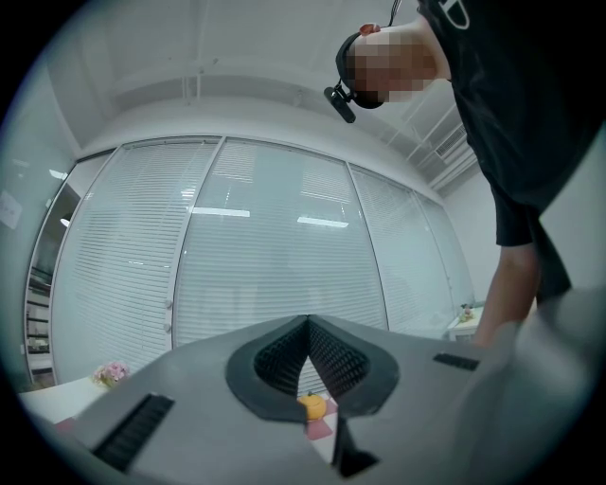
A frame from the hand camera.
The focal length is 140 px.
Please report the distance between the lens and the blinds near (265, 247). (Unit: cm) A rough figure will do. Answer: 70 centimeters
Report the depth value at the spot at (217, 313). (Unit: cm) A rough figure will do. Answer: 51 centimeters
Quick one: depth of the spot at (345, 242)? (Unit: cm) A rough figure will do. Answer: 86 centimeters
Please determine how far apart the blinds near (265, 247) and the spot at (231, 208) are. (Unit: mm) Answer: 292 millimeters
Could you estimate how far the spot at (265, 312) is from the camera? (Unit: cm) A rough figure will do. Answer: 58 centimeters
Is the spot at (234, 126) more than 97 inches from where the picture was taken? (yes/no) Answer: no
